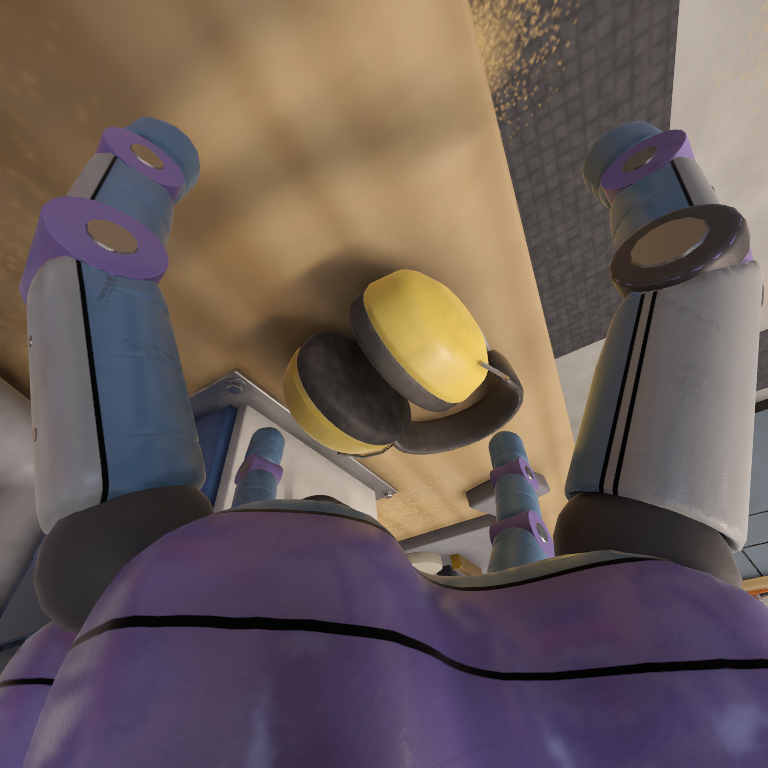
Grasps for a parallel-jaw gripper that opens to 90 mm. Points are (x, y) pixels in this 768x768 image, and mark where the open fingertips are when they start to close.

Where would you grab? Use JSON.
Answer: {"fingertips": [[365, 375], [499, 290]]}

